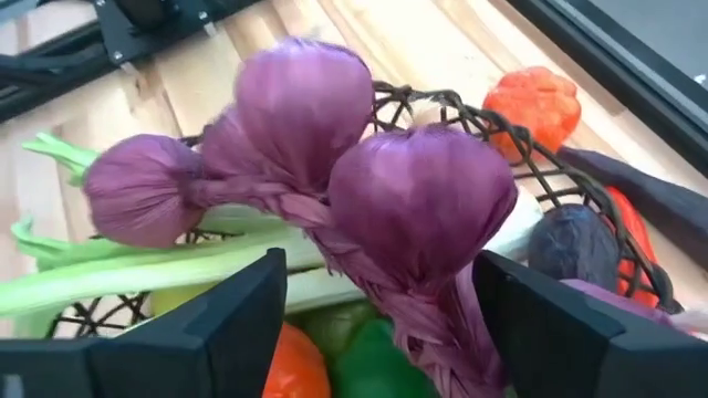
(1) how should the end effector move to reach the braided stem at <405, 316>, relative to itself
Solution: Right 0.006 m, then down 0.015 m, then back 0.007 m
